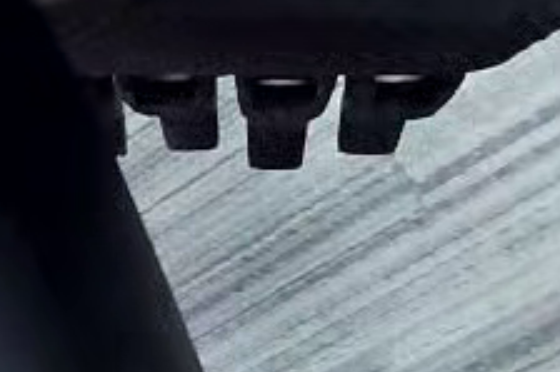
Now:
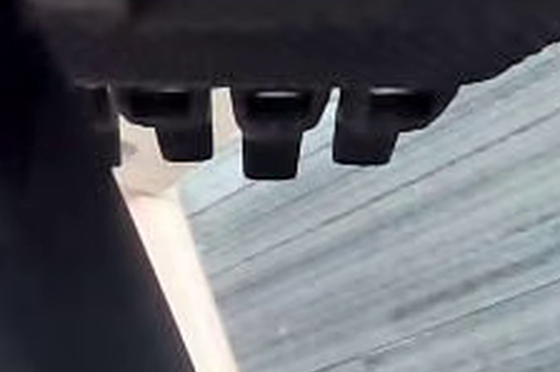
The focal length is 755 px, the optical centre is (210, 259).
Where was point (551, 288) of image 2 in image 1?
out of view
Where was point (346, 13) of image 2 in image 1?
on the gripper
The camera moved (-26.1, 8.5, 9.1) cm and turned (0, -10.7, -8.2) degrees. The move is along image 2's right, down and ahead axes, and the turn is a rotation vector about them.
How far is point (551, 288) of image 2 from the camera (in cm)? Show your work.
In image 1: out of view, so can't triangulate
Estimated depth ≈ 57.6 cm
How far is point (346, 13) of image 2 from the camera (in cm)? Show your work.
In image 1: it moves with the camera, so can't triangulate
Estimated depth ≈ 6.2 cm
